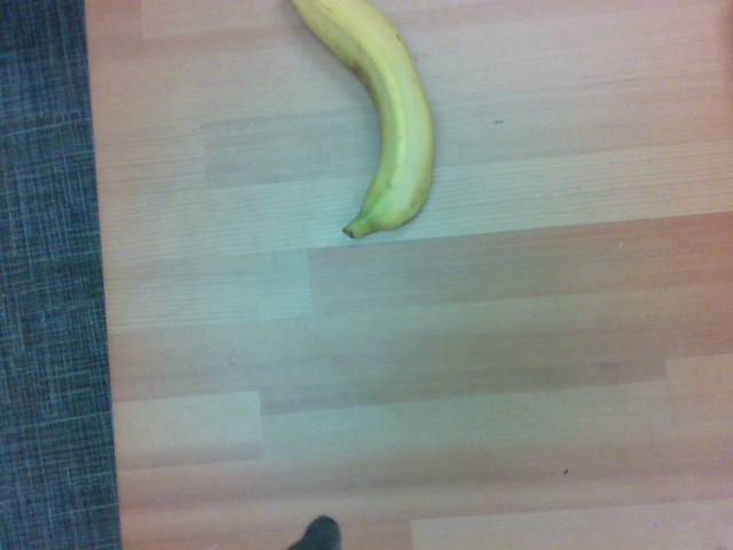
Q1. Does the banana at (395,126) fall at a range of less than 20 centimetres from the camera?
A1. No.

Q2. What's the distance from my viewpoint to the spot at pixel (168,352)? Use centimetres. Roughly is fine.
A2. 44 centimetres.

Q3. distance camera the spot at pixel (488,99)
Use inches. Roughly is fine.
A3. 17 inches.

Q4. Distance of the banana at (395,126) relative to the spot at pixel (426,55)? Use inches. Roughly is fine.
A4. 3 inches.

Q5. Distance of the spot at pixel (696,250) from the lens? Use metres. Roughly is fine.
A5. 0.43 metres.

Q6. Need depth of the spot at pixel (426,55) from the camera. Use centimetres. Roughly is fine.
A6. 44 centimetres.

